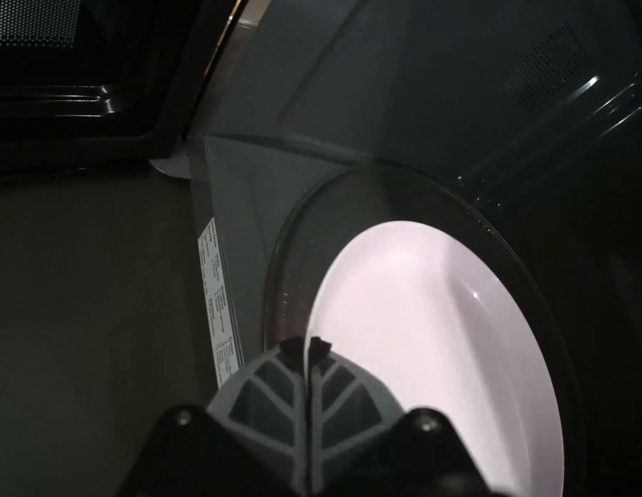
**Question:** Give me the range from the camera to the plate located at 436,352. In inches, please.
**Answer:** It's 7.8 in away.

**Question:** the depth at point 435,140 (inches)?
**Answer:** 11.5 in.

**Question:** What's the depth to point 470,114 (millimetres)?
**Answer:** 272 mm or so.

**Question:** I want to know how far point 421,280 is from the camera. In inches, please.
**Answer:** It's 8.2 in away.

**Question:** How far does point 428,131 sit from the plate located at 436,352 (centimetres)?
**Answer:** ~17.5 cm

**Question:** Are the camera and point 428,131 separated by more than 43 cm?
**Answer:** No.

